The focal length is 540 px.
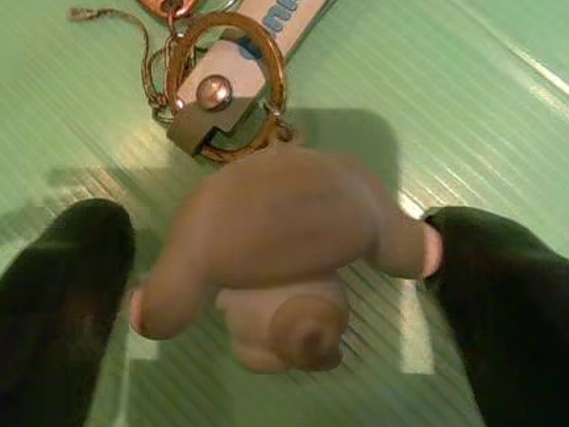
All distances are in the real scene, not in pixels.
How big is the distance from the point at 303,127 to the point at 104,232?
5.3 cm

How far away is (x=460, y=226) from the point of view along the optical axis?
0.090 metres

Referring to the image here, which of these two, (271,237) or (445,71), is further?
(445,71)

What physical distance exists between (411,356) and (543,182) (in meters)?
0.045

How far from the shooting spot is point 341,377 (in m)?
0.108

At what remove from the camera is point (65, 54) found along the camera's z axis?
0.121m

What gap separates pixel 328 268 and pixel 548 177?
0.188 feet

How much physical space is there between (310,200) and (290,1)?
0.154 ft

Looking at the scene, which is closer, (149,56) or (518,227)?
(518,227)

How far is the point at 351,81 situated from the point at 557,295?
0.065 m

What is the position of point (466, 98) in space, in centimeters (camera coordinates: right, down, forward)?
(3.9, -2.5, 11.8)

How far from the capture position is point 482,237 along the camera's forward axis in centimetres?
8.5

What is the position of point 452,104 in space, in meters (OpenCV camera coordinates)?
(0.036, -0.024, 0.118)

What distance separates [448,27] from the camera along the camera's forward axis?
12.0 centimetres

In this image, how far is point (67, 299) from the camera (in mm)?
68

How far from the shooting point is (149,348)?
112 millimetres

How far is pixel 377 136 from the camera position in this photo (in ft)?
0.386

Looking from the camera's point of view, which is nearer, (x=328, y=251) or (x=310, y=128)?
(x=328, y=251)

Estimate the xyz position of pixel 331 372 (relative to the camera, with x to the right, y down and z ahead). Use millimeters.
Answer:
(9, 31, 108)

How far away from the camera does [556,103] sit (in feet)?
0.385

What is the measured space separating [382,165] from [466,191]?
0.018 meters
